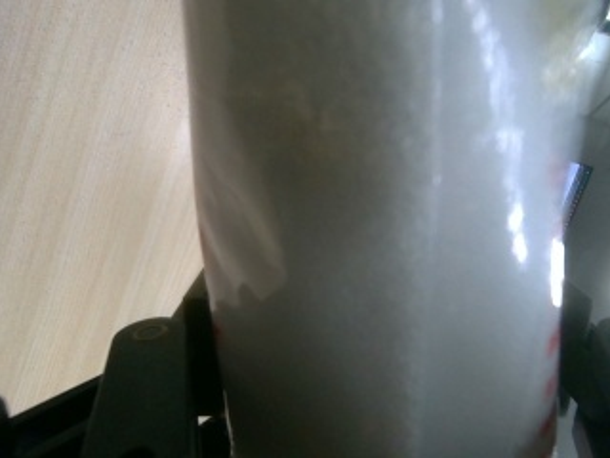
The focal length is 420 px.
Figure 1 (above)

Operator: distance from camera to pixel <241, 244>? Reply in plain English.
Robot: It's 66 millimeters away.
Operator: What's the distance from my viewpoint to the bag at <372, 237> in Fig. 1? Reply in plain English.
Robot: It's about 58 millimeters away.
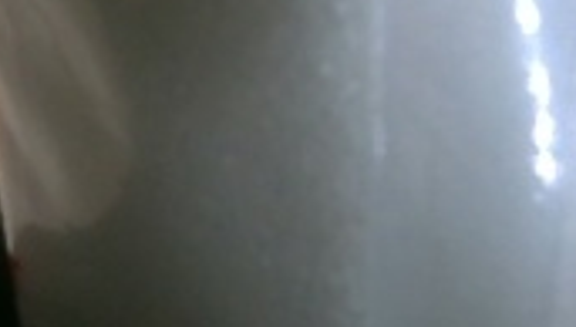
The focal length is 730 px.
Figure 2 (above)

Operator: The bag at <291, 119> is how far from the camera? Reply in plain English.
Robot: 58 millimeters, roughly.
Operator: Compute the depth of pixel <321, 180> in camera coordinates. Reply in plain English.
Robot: Roughly 59 millimeters from the viewpoint.
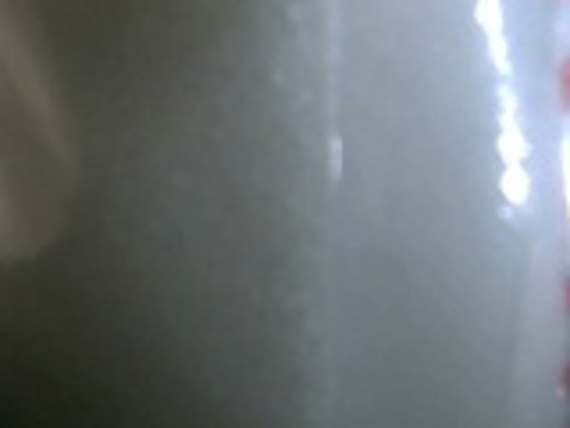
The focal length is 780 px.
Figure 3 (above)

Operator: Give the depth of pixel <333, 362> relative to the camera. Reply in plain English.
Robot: About 64 millimeters.
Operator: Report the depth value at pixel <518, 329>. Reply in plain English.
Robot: 69 millimeters, roughly.
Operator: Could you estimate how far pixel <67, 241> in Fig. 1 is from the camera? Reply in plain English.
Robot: Maybe 205 millimeters.
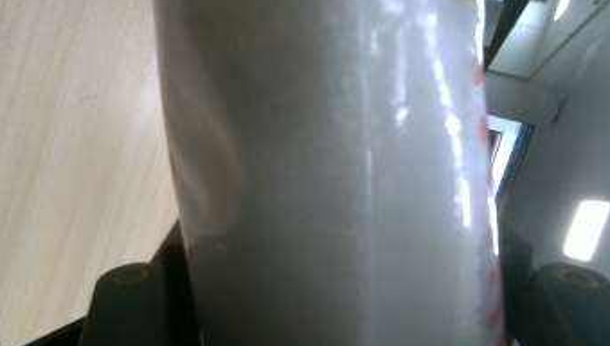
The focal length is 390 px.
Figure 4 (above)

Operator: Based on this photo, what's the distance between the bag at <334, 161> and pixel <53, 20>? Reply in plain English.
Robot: Looks like 176 millimeters.
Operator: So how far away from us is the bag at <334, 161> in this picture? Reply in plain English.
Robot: Close to 58 millimeters.
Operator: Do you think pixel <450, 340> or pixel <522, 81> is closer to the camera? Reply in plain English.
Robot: That would be pixel <450, 340>.
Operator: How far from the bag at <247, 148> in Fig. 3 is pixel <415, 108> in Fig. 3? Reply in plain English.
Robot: approx 14 millimeters
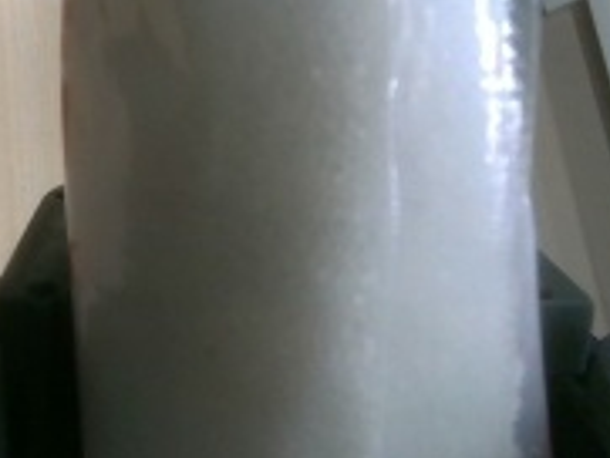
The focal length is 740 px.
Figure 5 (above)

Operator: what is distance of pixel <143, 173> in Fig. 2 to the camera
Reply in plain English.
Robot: Somewhere near 60 millimeters.
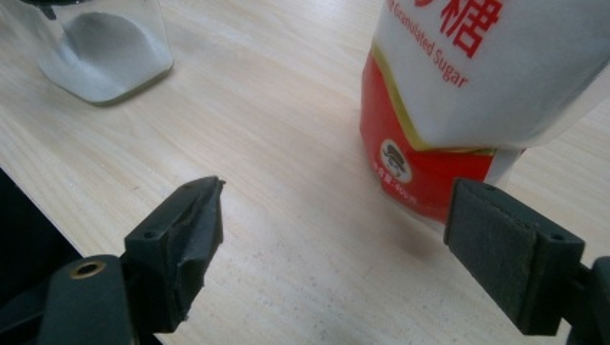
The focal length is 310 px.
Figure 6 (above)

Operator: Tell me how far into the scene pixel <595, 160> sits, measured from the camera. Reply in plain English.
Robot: Close to 216 millimeters.
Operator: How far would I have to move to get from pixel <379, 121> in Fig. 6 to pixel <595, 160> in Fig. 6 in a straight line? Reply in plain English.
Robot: Estimated: 179 millimeters.
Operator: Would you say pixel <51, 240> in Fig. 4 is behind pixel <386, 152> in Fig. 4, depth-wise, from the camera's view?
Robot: yep
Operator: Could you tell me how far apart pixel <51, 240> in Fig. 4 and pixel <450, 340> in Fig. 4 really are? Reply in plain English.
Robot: Around 219 millimeters, point to point.
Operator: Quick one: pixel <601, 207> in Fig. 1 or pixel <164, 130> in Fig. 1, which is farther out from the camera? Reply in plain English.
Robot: I think pixel <601, 207> in Fig. 1.
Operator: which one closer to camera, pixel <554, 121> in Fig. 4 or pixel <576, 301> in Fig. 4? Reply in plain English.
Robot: That would be pixel <576, 301> in Fig. 4.
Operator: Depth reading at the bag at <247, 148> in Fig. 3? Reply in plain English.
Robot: It's 58 millimeters away.
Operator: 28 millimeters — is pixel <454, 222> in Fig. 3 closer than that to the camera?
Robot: nope
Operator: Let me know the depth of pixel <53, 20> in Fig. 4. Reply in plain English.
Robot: Its depth is about 171 millimeters.
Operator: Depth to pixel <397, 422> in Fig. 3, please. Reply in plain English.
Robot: Maybe 67 millimeters.
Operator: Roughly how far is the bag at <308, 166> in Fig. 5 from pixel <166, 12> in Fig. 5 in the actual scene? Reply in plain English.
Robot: It comes to 16 millimeters.
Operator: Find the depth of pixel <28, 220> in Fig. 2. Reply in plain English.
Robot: That's 68 millimeters.
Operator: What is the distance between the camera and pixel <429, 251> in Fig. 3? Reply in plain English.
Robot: It's 65 millimeters away.
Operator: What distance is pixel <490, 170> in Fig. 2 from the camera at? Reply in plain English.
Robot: It's roughly 63 millimeters from the lens.
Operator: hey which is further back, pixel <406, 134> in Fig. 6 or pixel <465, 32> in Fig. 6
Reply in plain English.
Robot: Farther: pixel <406, 134> in Fig. 6
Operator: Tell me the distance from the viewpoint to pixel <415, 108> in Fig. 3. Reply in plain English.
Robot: It's roughly 62 millimeters from the lens.
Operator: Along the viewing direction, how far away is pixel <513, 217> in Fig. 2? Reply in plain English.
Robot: The depth is 64 millimeters.
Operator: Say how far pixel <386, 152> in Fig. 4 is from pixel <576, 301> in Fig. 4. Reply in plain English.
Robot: Straight line: 41 millimeters.
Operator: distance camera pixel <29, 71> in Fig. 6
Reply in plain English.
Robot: The camera is 237 millimeters from pixel <29, 71> in Fig. 6.
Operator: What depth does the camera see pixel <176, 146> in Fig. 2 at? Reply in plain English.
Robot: I'd estimate 59 millimeters.
